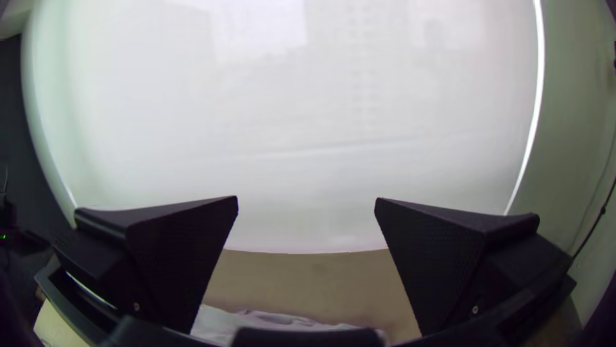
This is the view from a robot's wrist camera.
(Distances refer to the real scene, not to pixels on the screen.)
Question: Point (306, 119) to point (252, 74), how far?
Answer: about 4.8 inches

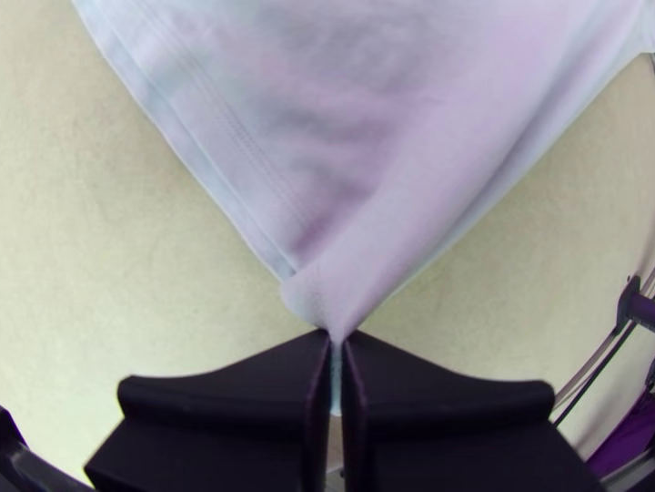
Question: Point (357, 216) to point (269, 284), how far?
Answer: about 1.8 inches

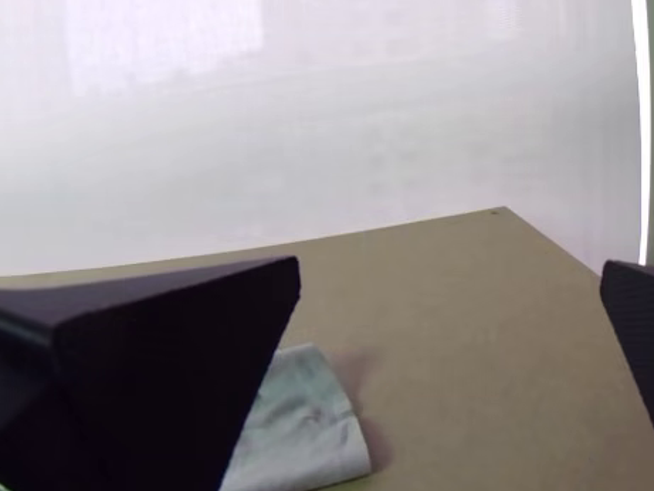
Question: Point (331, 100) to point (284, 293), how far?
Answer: about 19.2 inches

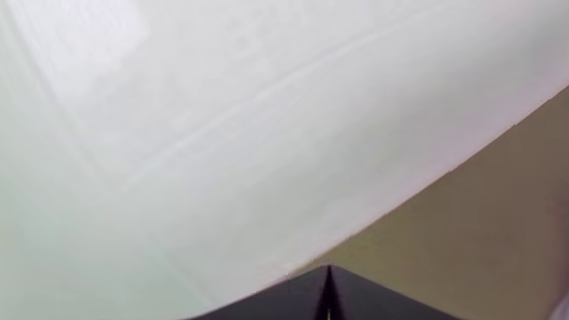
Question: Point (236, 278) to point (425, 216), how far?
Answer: about 10.3 inches

